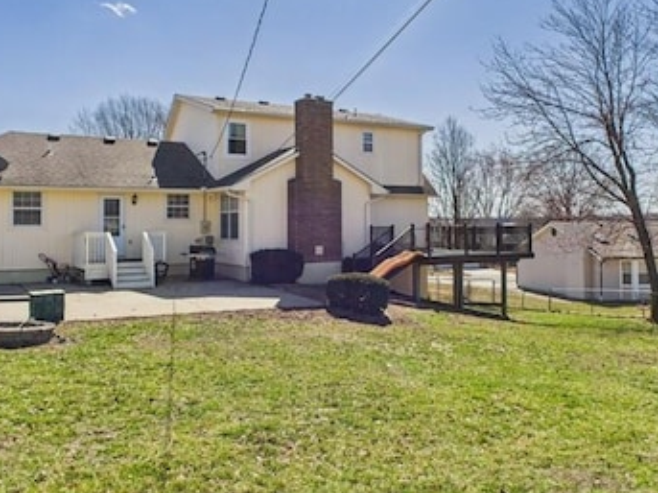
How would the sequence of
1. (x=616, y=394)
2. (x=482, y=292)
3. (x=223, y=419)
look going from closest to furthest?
(x=223, y=419) < (x=616, y=394) < (x=482, y=292)

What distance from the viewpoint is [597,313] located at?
21.4 m

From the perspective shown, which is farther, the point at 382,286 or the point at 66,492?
the point at 382,286

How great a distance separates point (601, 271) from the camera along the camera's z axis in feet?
103

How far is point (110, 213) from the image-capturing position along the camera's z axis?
17.5 m

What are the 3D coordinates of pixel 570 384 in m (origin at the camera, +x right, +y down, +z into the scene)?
(3.26, 1.88, 7.85)

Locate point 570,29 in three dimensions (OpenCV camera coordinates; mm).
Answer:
(7329, -6558, 18332)

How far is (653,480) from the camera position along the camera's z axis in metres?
4.84

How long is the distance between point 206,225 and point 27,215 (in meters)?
5.23

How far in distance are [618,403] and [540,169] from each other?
12431 mm

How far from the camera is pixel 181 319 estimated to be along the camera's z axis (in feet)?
34.7

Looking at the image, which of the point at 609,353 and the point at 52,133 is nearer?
the point at 609,353

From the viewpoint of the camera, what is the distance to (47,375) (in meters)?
6.75

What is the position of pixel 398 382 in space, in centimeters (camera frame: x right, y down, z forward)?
(88, 176, 739)

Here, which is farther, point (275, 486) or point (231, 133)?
point (231, 133)

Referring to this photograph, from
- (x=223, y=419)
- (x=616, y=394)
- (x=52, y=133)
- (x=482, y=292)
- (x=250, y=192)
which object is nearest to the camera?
(x=223, y=419)

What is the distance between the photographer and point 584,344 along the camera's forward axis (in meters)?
11.3

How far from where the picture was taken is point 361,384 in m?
7.18

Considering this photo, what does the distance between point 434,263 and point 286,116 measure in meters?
8.15

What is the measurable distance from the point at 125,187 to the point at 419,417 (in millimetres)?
13737

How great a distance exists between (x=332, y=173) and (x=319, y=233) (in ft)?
6.16

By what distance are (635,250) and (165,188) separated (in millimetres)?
25058

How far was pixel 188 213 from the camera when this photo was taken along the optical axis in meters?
18.6
